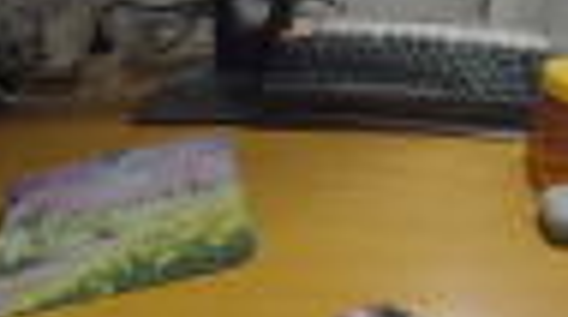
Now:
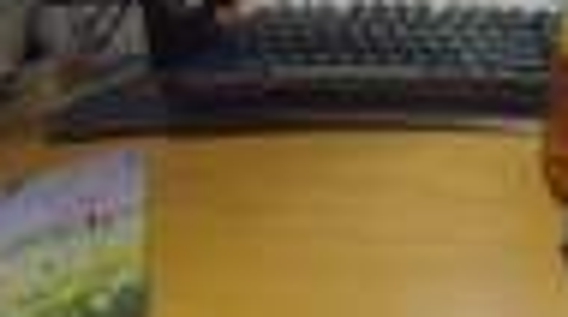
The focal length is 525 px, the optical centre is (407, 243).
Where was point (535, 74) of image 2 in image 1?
[522, 99]
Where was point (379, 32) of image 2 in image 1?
[409, 59]
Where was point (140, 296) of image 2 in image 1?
[248, 236]
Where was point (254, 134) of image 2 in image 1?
[312, 130]
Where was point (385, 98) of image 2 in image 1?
[413, 110]
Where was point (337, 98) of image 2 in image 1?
[378, 108]
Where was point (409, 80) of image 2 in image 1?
[431, 99]
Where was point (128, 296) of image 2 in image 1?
[239, 236]
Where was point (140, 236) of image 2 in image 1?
[239, 197]
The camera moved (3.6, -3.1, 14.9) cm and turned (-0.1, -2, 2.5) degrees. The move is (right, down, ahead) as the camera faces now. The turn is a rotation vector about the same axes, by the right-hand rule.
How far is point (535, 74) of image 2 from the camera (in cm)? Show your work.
Same point in image 1: (522, 99)
Lens distortion: too large to triangulate
Depth ≈ 39.6 cm
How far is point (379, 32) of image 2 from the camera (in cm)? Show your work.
Same point in image 1: (409, 59)
Lens distortion: too large to triangulate
Depth ≈ 41.9 cm
